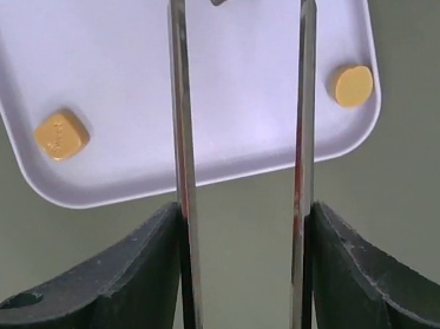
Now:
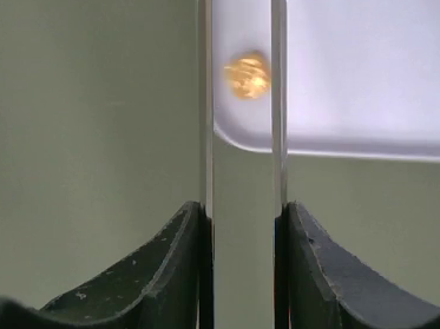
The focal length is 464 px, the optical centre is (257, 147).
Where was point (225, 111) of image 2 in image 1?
[51, 174]
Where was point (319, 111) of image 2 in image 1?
[142, 152]
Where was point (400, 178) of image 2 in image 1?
[239, 196]
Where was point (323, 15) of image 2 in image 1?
[118, 60]
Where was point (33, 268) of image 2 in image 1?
out of view
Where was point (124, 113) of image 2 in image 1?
out of view
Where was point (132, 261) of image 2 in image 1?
on the gripper
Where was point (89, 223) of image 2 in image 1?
out of view
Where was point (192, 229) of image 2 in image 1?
on the gripper
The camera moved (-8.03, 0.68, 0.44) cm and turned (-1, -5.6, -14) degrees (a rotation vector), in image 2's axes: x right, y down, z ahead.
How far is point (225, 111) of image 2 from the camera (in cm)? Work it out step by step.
Same point in image 1: (51, 174)
Lens distortion: small
Without the rotation = (51, 174) rotated by (1, 5.6, 14) degrees = (103, 122)
Parallax in x = 103 - 225 = -122 px
Pixels from centre = 103 - 257 = -154 px
Depth = (focal length * move right - pixels from centre * move ahead) / parallax = (464 * (-8.03) - (-154) * 0.44) / (-122) = (-3725.92 - (-67.76)) / (-122) = -3658.16 / (-122) = 30.0 cm
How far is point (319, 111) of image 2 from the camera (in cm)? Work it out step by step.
Same point in image 1: (142, 152)
Lens distortion: small
Without the rotation = (142, 152) rotated by (1, 5.6, 14) degrees = (192, 122)
Parallax in x = 192 - 319 = -127 px
Pixels from centre = 192 - 257 = -65 px
Depth = (focal length * move right - pixels from centre * move ahead) / parallax = (464 * (-8.03) - (-65) * 0.44) / (-127) = (-3725.92 - (-28.6)) / (-127) = -3697.32 / (-127) = 29.1 cm
